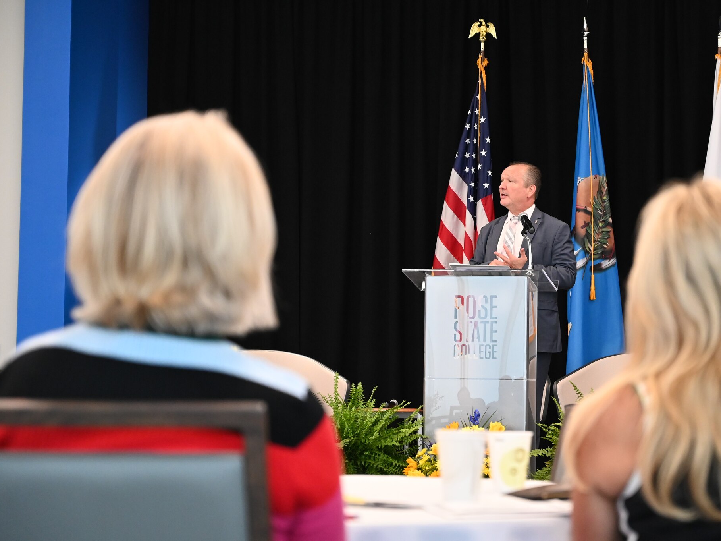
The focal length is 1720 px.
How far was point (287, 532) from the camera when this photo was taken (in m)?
2.05

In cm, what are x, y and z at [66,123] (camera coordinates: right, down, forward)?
(-172, -86, 1010)

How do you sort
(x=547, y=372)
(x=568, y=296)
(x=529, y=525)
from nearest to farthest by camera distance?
1. (x=529, y=525)
2. (x=547, y=372)
3. (x=568, y=296)

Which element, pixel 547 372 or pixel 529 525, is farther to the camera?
pixel 547 372

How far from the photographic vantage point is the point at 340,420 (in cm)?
537

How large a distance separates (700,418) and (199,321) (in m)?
0.64

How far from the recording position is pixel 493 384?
22.7 ft

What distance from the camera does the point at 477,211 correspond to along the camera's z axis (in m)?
11.8

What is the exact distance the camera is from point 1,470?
1.76 m

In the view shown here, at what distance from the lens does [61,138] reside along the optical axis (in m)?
10.1

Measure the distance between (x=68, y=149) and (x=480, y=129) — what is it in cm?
307

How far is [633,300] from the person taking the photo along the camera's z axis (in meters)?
2.33

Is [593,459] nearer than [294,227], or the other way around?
[593,459]

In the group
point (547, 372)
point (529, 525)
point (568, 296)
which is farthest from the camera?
point (568, 296)

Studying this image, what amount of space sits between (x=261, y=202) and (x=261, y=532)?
47cm

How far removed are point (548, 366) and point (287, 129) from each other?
153 inches

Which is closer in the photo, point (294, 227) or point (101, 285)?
point (101, 285)

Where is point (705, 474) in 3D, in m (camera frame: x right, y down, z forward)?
(0.43, 0.25, 2.12)

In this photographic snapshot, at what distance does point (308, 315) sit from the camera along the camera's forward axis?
1288 cm

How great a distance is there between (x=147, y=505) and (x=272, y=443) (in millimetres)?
228

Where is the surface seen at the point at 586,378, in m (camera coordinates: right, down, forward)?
(0.94, 0.45, 7.16)

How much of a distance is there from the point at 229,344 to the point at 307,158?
10.8 meters

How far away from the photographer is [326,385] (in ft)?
22.3
